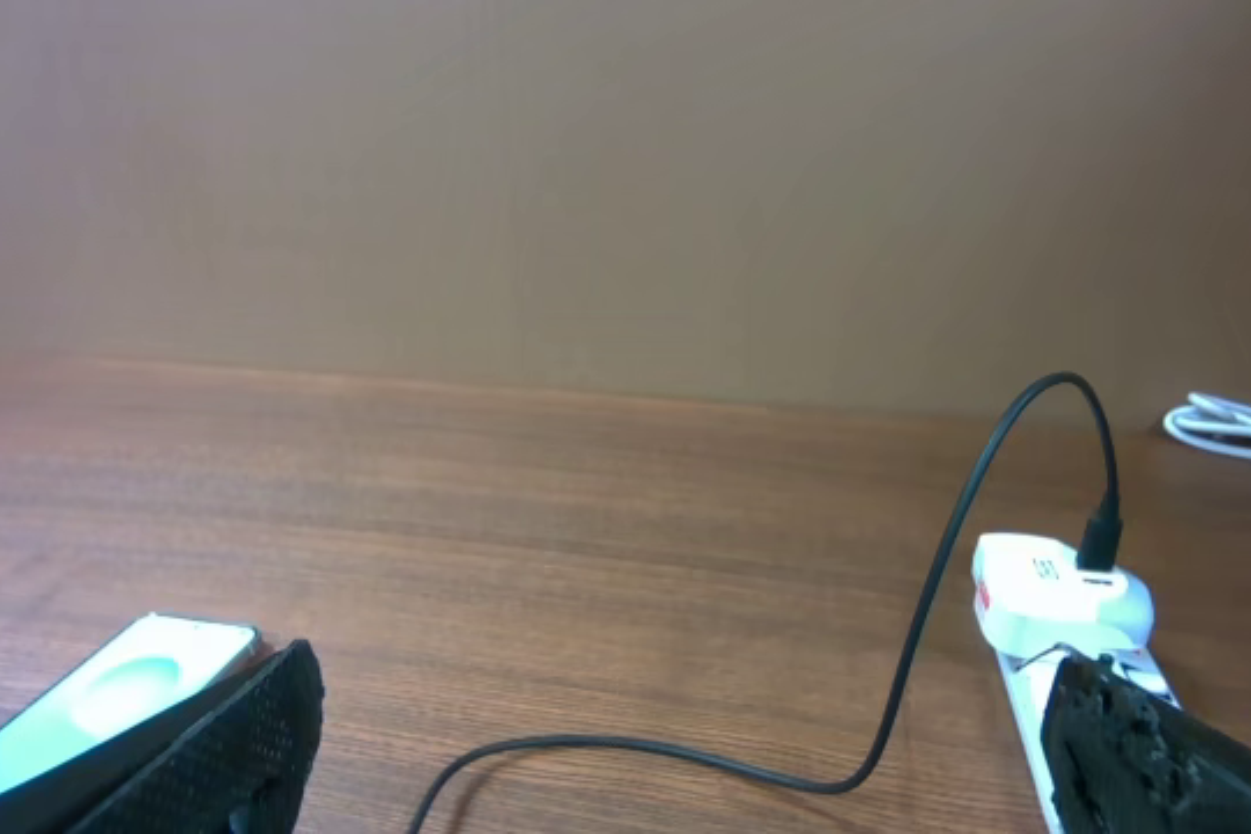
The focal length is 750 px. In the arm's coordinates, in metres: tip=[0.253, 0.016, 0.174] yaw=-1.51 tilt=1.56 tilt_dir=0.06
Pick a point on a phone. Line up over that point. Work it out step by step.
Phone: pixel (170, 652)
Spot straight below the gripper: below the image
Offset right in the image ≈ -0.238 m
Offset up in the image ≈ 0.195 m
Image right, in the arm's axes = (cos(yaw), sin(yaw)) = (cos(-1.51), sin(-1.51)) = (0.061, -0.998)
Image up, in the arm's axes = (-sin(yaw), cos(yaw)) = (0.998, 0.061)
Move = offset right * image right + offset up * image up = -0.238 * (0.061, -0.998) + 0.195 * (0.998, 0.061) = (0.180, 0.249) m
Target = tip + move = (0.253, 0.016) + (0.180, 0.249) = (0.433, 0.265) m
Length of the move = sqrt(0.180^2 + 0.249^2) = 0.307 m
Already lined up (within 0.02 m)? 0.307 >= 0.02, so no
